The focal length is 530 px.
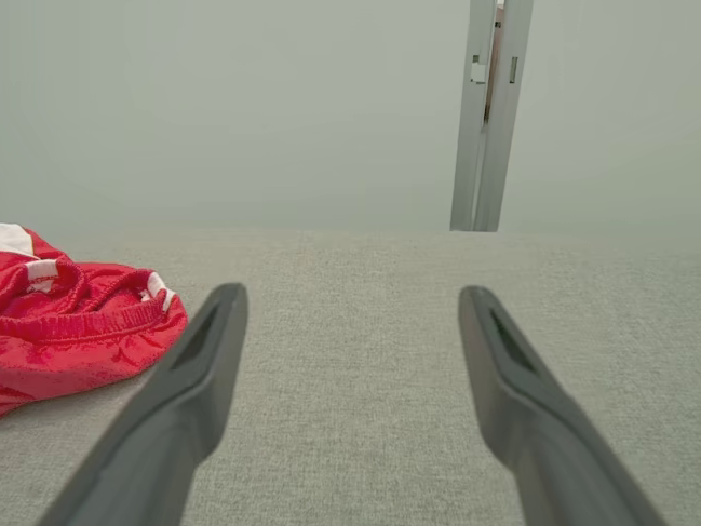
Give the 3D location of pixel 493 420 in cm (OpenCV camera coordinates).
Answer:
(2.4, 2.6, 8.9)

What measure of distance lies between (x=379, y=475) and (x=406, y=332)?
11.9 centimetres

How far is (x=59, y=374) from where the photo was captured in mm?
279

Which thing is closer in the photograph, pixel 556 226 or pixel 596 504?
pixel 596 504

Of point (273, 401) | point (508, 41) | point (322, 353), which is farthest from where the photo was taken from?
point (508, 41)

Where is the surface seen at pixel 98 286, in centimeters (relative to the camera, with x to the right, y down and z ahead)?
(-18.3, 1.7, 37.5)

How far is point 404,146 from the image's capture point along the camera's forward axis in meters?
0.809

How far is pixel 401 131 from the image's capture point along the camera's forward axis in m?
0.799

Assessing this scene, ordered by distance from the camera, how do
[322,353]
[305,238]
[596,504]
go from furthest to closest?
[305,238] → [322,353] → [596,504]

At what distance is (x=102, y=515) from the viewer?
0.059 meters

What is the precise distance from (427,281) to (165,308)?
0.201 meters

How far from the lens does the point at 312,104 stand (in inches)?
30.90

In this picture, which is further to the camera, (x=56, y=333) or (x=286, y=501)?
(x=56, y=333)

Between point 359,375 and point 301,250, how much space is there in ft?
0.630

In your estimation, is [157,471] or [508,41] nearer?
[157,471]

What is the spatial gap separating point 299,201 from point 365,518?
662 millimetres

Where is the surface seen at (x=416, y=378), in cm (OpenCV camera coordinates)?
(4.0, 6.9, 31.6)

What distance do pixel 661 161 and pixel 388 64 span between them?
437 mm

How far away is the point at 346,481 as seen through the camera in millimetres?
254

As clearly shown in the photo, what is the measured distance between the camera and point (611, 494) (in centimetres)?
6.6

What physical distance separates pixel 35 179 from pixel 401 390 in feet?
2.646

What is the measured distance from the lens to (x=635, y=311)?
0.382 m

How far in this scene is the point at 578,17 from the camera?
72.1cm
